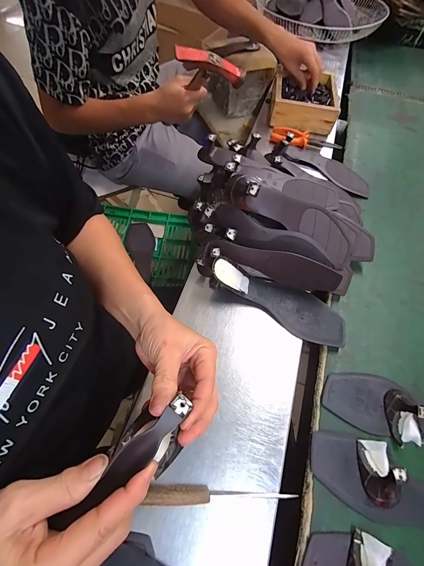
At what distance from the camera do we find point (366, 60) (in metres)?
1.03

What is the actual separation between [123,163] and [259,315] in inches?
23.93

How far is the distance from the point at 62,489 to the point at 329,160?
0.72 m

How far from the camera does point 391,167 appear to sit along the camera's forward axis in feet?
2.20

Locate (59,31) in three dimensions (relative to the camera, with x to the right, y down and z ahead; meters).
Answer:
(-0.277, -0.457, 0.505)

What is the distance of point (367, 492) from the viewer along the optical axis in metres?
0.34

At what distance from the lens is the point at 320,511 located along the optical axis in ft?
1.07

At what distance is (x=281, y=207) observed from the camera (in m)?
0.42

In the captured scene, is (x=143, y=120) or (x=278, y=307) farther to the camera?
(x=143, y=120)

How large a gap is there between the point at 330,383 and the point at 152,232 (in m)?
0.58

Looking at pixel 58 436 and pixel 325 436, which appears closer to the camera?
pixel 58 436

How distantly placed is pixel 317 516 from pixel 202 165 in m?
0.75

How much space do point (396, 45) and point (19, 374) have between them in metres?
1.72

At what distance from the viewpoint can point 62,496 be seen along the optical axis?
194 mm

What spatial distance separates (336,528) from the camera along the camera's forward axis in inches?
12.59

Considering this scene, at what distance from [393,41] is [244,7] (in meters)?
0.90

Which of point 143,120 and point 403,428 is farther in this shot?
point 143,120

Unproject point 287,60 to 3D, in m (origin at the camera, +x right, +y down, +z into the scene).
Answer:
(0.181, -0.533, 0.665)

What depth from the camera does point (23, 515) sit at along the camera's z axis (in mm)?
183

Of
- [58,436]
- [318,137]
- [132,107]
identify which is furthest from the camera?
[318,137]

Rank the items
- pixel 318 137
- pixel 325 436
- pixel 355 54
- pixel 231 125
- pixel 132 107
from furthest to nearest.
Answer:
pixel 355 54
pixel 231 125
pixel 318 137
pixel 132 107
pixel 325 436

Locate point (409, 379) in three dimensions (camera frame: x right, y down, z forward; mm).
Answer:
(292, 142, 410)

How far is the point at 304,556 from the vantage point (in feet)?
1.01
